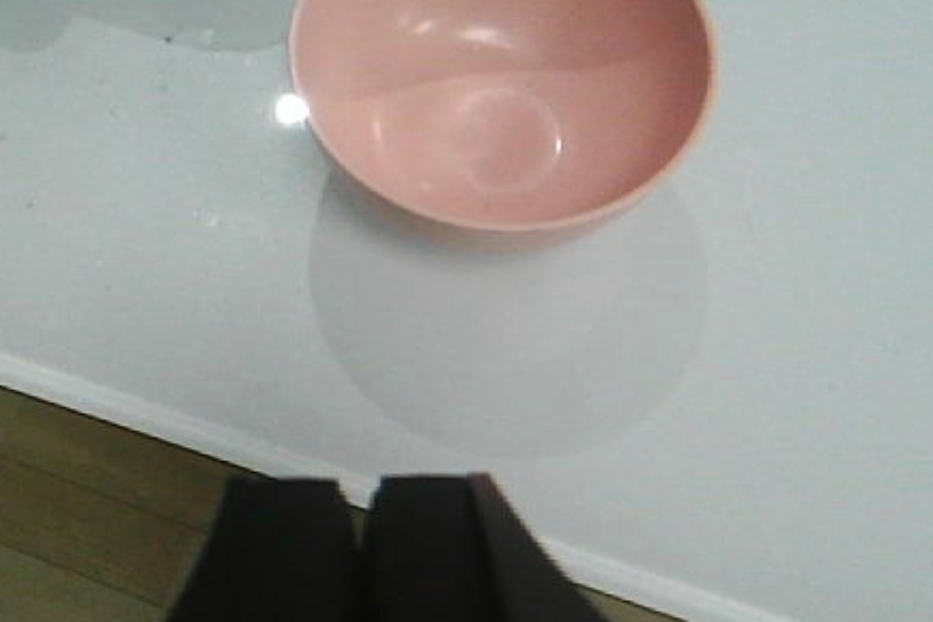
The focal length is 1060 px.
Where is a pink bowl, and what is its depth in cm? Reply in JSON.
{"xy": [501, 57], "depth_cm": 39.5}
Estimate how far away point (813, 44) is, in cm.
40.8
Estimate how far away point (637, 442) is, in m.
0.34
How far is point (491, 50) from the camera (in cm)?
39.6
